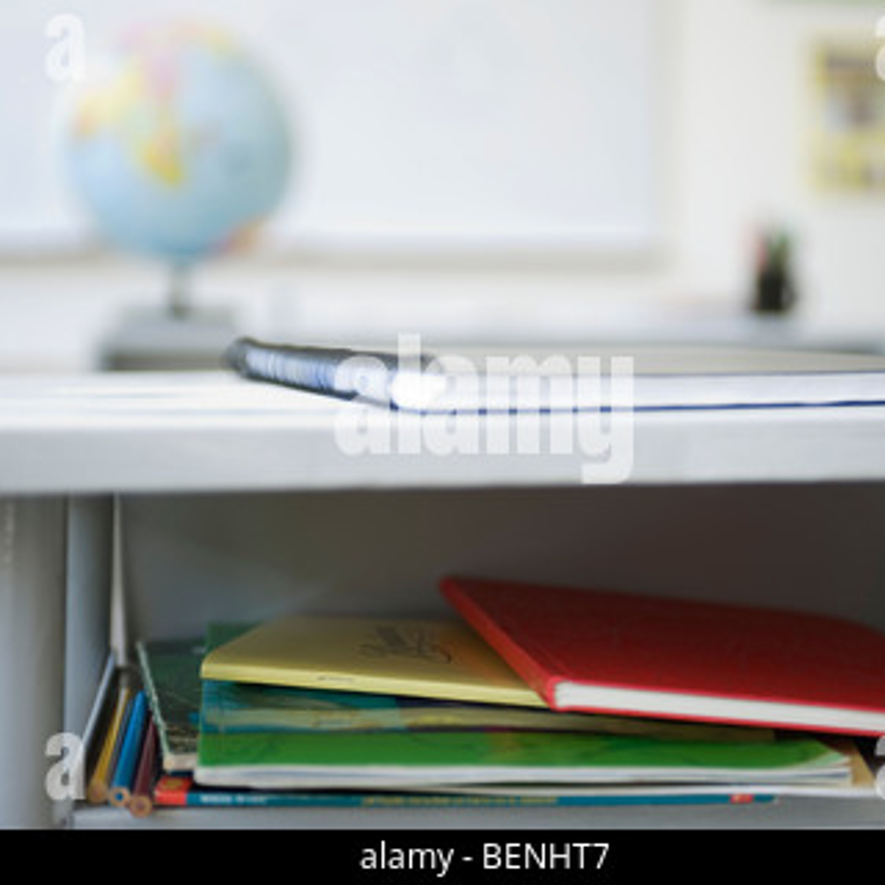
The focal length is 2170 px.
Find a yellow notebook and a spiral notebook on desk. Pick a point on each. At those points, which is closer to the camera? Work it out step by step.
Yellow notebook: pixel (371, 659), depth ≈ 93.6 cm
Spiral notebook on desk: pixel (629, 377), depth ≈ 78.3 cm
Comparison: 78.3 < 93.6
Answer: spiral notebook on desk
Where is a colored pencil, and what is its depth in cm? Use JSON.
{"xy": [109, 750], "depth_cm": 91.5}
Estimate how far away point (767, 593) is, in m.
1.125
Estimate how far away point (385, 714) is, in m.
0.890
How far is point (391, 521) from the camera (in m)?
1.088
